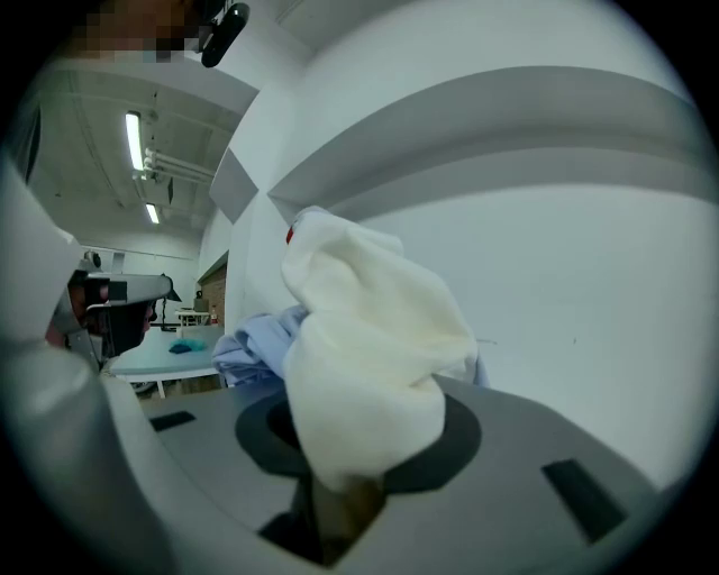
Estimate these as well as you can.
Question: Guess how far the spot at column 225, row 307 is from the lens.
Answer: 67.6cm

Question: What's the depth of the spot at column 243, row 211 in this frame?
Answer: 61.2cm

Question: The spot at column 301, row 285 from the spot at column 349, row 146, distance?
Answer: 41.4cm

Question: Which is at a greater distance from the camera, the spot at column 288, row 297 or the spot at column 349, row 146?
Answer: the spot at column 288, row 297

Question: Is it the spot at column 301, row 285 or the spot at column 428, row 240 that's farther from the camera?
Answer: the spot at column 428, row 240

